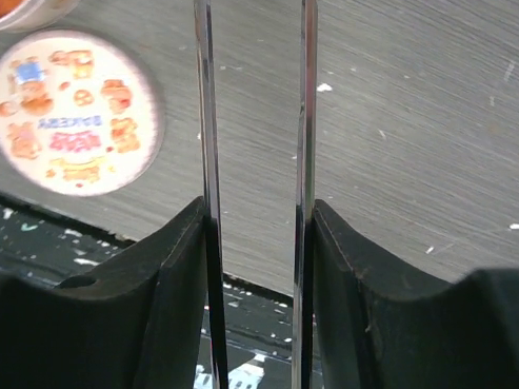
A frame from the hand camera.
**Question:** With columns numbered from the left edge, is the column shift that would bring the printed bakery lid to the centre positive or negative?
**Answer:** positive

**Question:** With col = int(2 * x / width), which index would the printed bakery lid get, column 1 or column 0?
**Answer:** column 0

